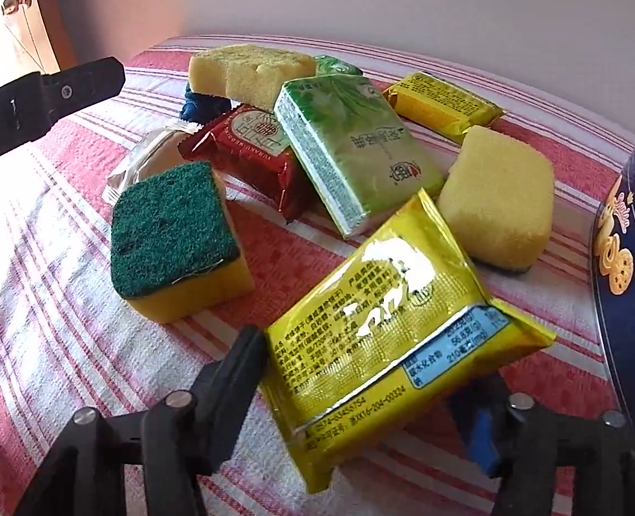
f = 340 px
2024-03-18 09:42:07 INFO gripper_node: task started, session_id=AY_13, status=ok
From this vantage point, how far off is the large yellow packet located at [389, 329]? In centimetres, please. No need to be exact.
8 cm.
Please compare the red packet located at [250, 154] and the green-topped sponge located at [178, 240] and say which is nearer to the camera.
The green-topped sponge.
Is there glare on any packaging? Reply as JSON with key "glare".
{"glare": true}
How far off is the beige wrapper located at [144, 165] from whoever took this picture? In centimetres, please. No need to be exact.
17 cm.
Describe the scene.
Several sponges and wrapped packets lie on a red and white striped cloth, with a plain wall behind. A shiny yellow packet is in front, near the dark gripper fingers. Part of a dark blue item with cookie pictures shows at the right edge.
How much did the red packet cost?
The photo can't show what the red packet cost.
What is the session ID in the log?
The session ID is AY_13.
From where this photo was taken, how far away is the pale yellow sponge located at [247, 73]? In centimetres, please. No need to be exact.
16 cm.
